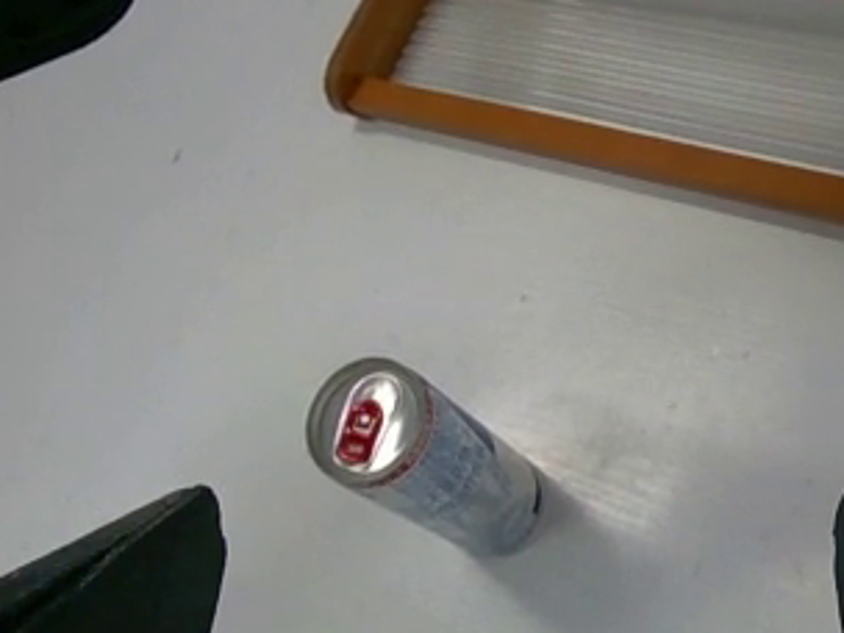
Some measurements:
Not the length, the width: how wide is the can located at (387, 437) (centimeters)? The can located at (387, 437): about 4.7 centimeters.
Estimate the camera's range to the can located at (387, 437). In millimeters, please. Around 414 millimeters.
